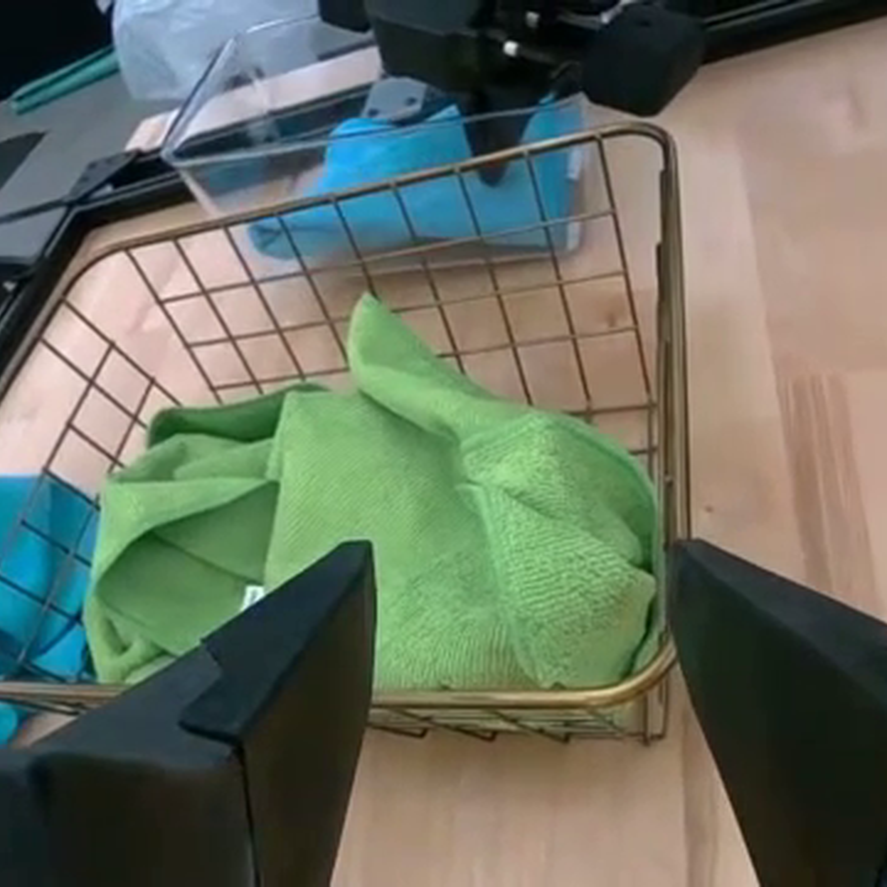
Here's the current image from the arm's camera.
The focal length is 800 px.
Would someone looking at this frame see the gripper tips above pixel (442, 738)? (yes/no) Yes.
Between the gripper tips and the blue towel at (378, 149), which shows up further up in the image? In the image, the blue towel at (378, 149) appears further up.
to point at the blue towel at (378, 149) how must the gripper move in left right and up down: Shift 4.7 cm left and 6.2 cm up.
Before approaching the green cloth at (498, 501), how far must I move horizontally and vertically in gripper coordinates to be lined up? Shift 0.5 cm right and 4.5 cm down.
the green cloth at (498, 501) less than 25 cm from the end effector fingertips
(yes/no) yes
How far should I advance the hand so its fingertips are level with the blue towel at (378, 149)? Around 34.0 cm forward.
